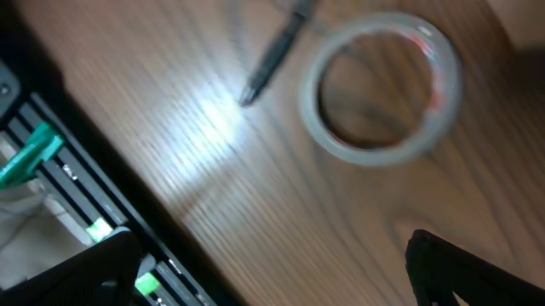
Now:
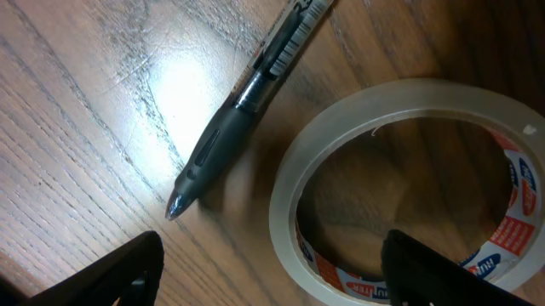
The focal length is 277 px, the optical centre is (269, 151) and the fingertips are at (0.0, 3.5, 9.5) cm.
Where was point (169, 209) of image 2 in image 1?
[241, 99]
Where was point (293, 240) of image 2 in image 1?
[312, 104]
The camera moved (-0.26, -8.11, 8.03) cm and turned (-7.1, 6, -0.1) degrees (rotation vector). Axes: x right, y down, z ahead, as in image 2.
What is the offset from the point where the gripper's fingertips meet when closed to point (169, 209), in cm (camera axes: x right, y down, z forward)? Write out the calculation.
In image 1: (241, 99)
Lens distortion: small
Without the rotation = (241, 99) rotated by (7.1, -6, 0.1) degrees = (210, 61)
Disparity in y = 61 - 209 = -148 px
Pixels from centre = 61 - 151 = -90 px
Depth = (focal length × move down - pixels from centre × move ahead) / disparity = (277 × (-8.11) - (-90) × 8.03) / (-148) = (-2246.47 - (-722.7)) / (-148) = -1523.77 / (-148) = 10.3 cm
Right of the camera = (x - centre x) × depth / focal length = (169 - 269) × 10.3 / 277 = -3.7 cm
Down from the camera = (y - centre y) × depth / focal length = (209 - 151) × 10.3 / 277 = 2.2 cm
Offset = (right, down, depth) - fingertips = (-3.7, 2.2, 10.3) - (0.0, 3.5, 9.5) = (-3.7, -1.3, 0.8) cm
Would closing now pinch that exact spot? maybe
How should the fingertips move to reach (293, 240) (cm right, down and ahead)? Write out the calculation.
In image 1: (312, 104)
Lens distortion: small
Without the rotation = (312, 104) rotated by (7.1, -6, 0.1) degrees = (284, 68)
Disparity in y = 68 - 240 = -172 px
Pixels from centre = 68 - 151 = -83 px
Depth = (focal length × move down - pixels from centre × move ahead) / disparity = (277 × (-8.11) - (-83) × 8.03) / (-172) = (-2246.47 - (-666.49)) / (-172) = -1579.98 / (-172) = 9.2 cm
Right of the camera = (x - centre x) × depth / focal length = (293 - 269) × 9.2 / 277 = 0.8 cm
Down from the camera = (y - centre y) × depth / focal length = (240 - 151) × 9.2 / 277 = 3.0 cm
Offset = (right, down, depth) - fingertips = (0.8, 3.0, 9.2) - (0.0, 3.5, 9.5) = (0.8, -0.5, -0.3) cm
Would closing now pinch that exact spot? yes
